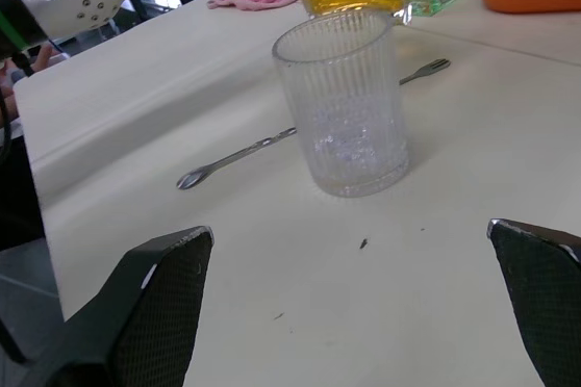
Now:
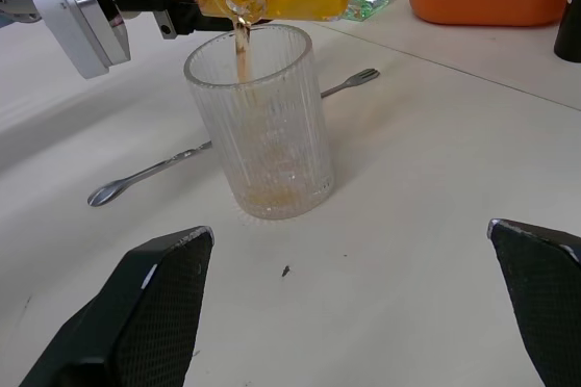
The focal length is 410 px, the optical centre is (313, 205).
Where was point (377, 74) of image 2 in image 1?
[448, 63]
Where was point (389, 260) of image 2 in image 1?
[466, 234]
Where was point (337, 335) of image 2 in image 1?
[415, 301]
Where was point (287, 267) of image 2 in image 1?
[365, 240]
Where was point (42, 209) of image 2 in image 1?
[138, 192]
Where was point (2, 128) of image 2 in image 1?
[102, 126]
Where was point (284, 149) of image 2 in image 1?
[362, 127]
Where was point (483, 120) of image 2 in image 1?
[562, 102]
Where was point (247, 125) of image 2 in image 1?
[328, 103]
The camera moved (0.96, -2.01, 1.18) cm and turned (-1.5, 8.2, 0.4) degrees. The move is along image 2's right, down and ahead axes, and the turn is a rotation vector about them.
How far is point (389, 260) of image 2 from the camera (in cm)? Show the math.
Match in image 1: (466, 234)
Lens distortion: small
Corrected for the turn = (466, 234) rotated by (1.5, -8.2, -0.4) degrees = (402, 221)
Parallax in y = 221 - 260 = -39 px
Pixels from centre = 221 - 205 = 16 px
Depth = (focal length × move down - pixels from centre × move ahead) / parallax = (410 × (-2.01) - 16 × 1.18) / (-39) = (-824.1 - 18.88) / (-39) = -842.98 / (-39) = 21.6 cm
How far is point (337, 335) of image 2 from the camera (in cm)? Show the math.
Match in image 1: (415, 301)
Lens distortion: small
Corrected for the turn = (415, 301) rotated by (1.5, -8.2, -0.4) degrees = (355, 287)
Parallax in y = 287 - 335 = -48 px
Pixels from centre = 287 - 205 = 82 px
Depth = (focal length × move down - pixels from centre × move ahead) / parallax = (410 × (-2.01) - 82 × 1.18) / (-48) = (-824.1 - 96.76) / (-48) = -920.86 / (-48) = 19.2 cm
